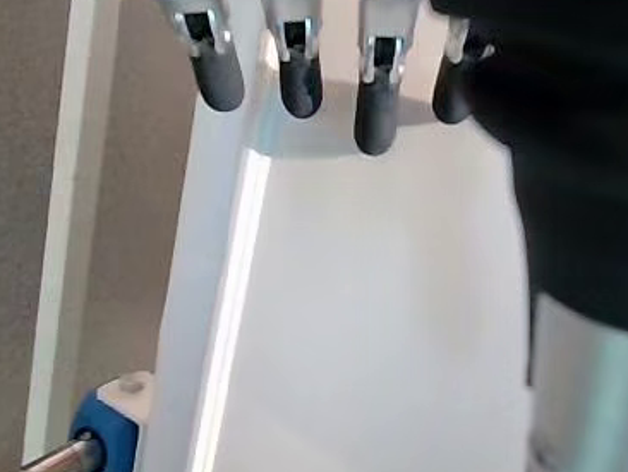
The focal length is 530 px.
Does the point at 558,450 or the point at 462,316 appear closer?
the point at 558,450

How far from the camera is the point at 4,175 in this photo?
0.46 metres

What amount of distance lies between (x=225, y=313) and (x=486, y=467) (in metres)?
0.10

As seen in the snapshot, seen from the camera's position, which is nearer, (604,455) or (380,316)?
(604,455)

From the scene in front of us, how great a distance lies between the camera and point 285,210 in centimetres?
18.6

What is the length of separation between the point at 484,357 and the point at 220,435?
104 millimetres

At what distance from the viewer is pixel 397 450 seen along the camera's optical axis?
170mm

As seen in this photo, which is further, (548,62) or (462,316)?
(462,316)

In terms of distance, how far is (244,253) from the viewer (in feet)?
0.63

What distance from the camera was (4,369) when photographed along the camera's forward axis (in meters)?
0.49

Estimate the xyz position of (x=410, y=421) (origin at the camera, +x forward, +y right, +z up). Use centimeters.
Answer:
(16.8, 3.1, -6.0)

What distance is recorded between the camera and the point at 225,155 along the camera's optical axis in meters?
0.19

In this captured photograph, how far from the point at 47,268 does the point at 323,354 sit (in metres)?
0.28

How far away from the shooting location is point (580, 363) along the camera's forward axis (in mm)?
58

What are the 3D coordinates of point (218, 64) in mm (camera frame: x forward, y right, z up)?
(160, -27, 48)

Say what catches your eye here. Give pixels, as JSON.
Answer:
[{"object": "blue socket", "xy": [112, 429]}]

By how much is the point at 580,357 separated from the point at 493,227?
102 mm

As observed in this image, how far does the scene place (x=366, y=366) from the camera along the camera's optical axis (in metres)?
0.17
